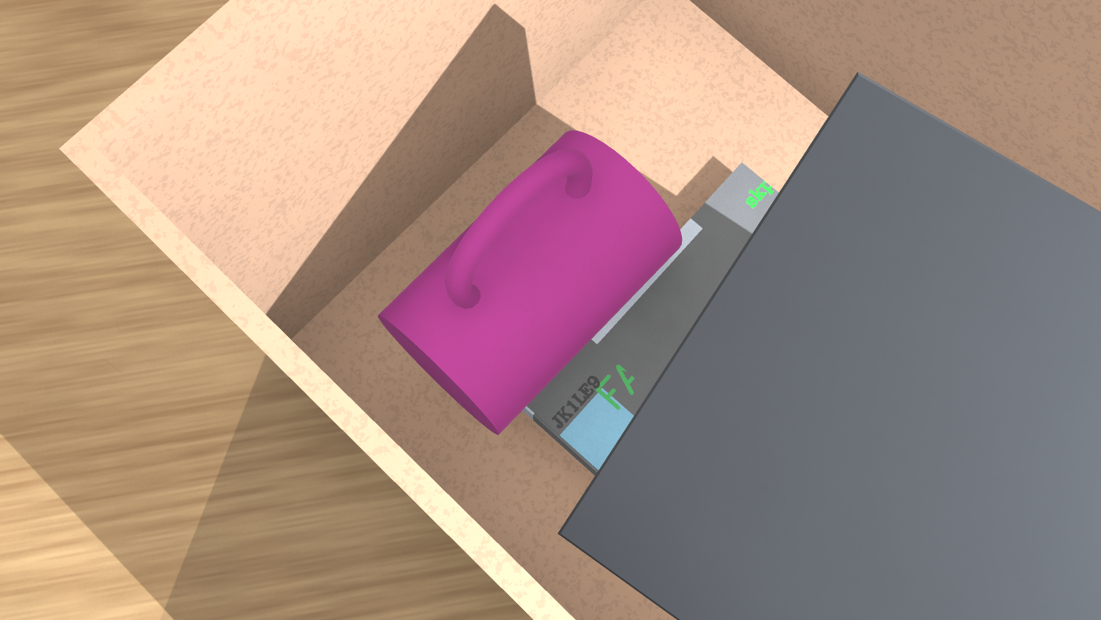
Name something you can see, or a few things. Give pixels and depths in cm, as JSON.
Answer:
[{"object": "mug", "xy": [534, 278], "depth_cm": 41.9}]

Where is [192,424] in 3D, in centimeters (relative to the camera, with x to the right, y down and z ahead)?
(-15.5, 5.0, 47.4)

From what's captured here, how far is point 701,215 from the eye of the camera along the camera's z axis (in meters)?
0.481

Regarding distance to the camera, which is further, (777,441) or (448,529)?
(777,441)

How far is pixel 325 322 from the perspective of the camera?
0.483 metres

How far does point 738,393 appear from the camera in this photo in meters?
0.289

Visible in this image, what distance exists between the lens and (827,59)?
0.475 m

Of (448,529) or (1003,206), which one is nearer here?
(448,529)

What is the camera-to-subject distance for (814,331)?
0.930 ft

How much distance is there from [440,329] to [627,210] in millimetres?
87

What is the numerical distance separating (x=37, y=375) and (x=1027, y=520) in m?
0.402

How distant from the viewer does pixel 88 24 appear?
521 millimetres

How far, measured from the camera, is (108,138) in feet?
0.892

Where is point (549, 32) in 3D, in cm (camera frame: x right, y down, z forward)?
(0.0, -11.6, 45.7)

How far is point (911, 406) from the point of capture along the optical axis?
0.911ft

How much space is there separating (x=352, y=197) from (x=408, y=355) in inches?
3.48

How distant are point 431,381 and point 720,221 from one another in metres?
0.145

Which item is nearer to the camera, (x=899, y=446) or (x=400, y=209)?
(x=899, y=446)
